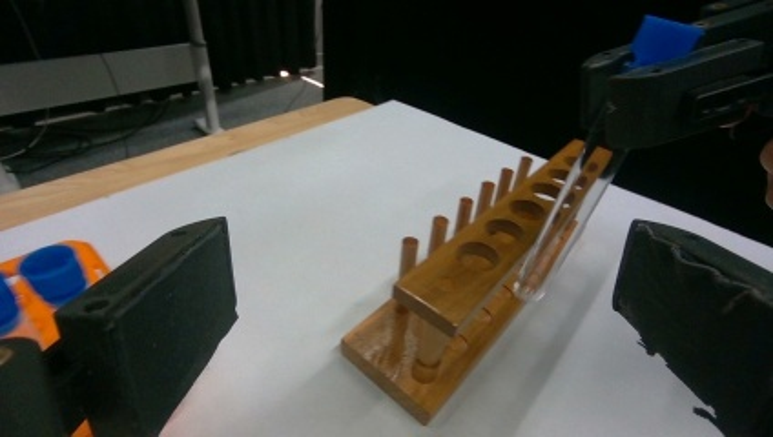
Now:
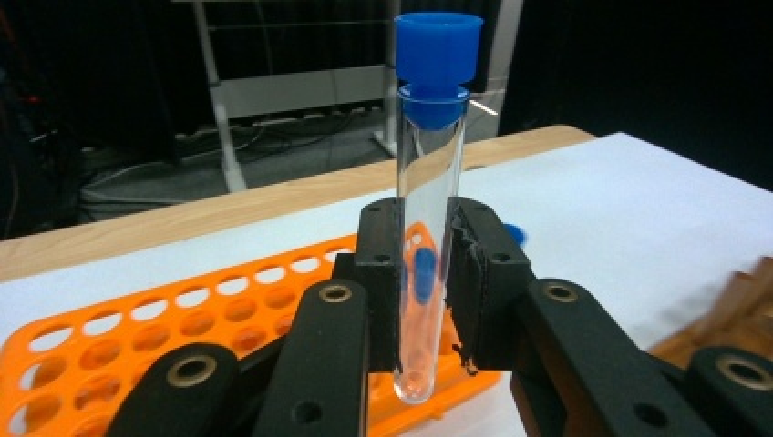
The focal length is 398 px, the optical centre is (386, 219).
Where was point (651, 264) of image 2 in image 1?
[387, 233]
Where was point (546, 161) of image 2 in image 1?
[310, 138]
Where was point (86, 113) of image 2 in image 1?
out of view
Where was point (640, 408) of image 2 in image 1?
on the gripper
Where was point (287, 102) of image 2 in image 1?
[67, 94]
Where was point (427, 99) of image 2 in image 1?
moved
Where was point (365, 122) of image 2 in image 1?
[185, 110]
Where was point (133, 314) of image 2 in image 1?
out of view
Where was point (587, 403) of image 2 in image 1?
on the gripper
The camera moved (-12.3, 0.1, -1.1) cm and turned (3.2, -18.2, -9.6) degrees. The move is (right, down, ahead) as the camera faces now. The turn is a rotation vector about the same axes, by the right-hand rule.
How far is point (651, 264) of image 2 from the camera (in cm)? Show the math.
Match in image 1: (387, 233)
Lens distortion: small
Without the rotation = (387, 233) rotated by (-3.2, 18.2, 9.6) degrees = (513, 268)
Shift in x = 513 - 651 = -138 px
Pixels from centre = 513 - 386 = 127 px
Depth = (focal length * move right - pixels from centre * move ahead) / shift = (398 * (-12.3) - 127 * (-1.1)) / (-138) = (-4895.4 - (-139.7)) / (-138) = -4755.7 / (-138) = 34.5 cm
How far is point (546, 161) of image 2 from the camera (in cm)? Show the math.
Match in image 1: (310, 138)
Lens distortion: small
Without the rotation = (310, 138) rotated by (-3.2, 18.2, 9.6) degrees = (450, 161)
Shift in x = 450 - 546 = -96 px
Pixels from centre = 450 - 386 = 64 px
Depth = (focal length * move right - pixels from centre * move ahead) / shift = (398 * (-12.3) - 64 * (-1.1)) / (-96) = (-4895.4 - (-70.4)) / (-96) = -4825 / (-96) = 50.3 cm
